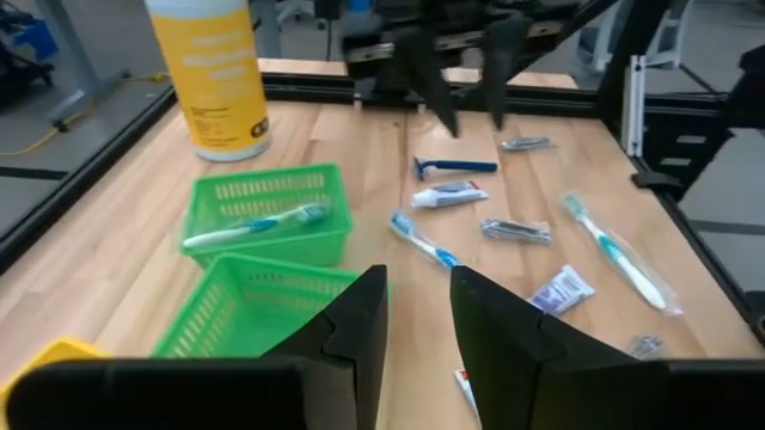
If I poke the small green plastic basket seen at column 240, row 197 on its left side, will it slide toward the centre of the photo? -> yes
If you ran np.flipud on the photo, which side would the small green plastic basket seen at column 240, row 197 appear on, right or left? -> left
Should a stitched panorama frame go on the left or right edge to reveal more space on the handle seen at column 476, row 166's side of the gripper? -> right
